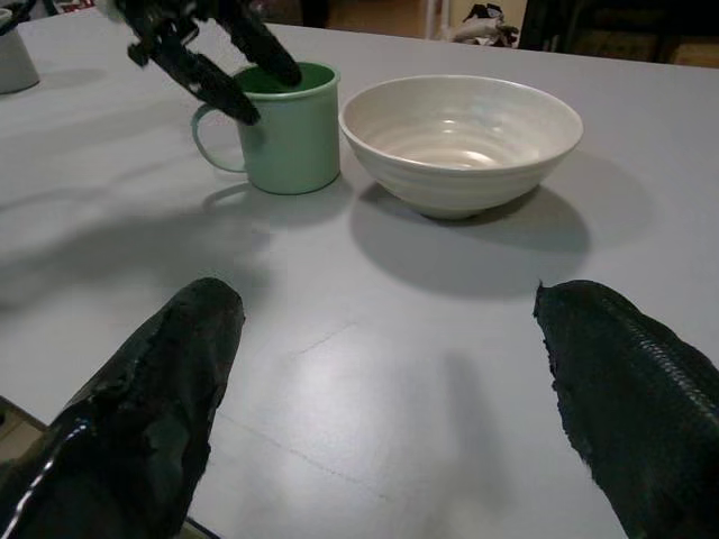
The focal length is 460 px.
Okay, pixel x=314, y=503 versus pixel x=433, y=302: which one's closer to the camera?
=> Pixel x=314, y=503.
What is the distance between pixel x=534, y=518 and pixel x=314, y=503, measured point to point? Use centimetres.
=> Close to 8.6 centimetres.
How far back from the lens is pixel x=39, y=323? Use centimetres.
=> Roughly 26.3 centimetres from the viewpoint.
